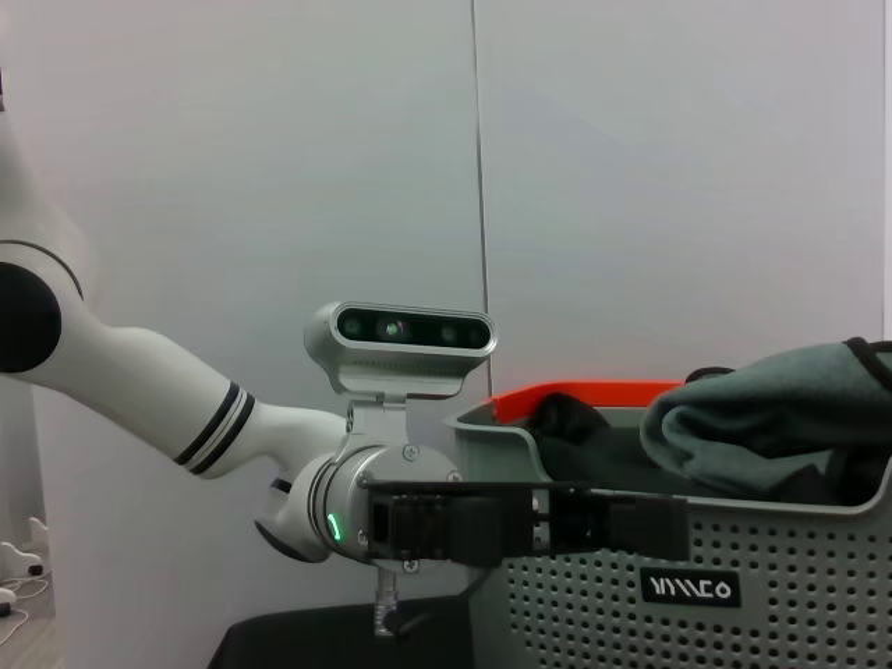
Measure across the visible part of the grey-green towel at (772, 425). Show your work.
Real size ≈ 7.4 cm
Edge pixels: (761, 361), (783, 482)
Size in pixels = sqrt((783 - 761)^2 + (482 - 361)^2) = 123 px
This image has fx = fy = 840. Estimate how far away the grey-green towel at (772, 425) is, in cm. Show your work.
Depth = focal length * real size / size in pixels = 840 * 7.4 / 123 = 50.5 cm
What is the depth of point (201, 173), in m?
0.751
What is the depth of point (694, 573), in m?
0.510
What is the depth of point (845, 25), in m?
0.805
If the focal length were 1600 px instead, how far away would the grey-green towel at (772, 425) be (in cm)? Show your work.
Depth = focal length * real size / size in pixels = 1600 * 7.4 / 123 = 96.3 cm
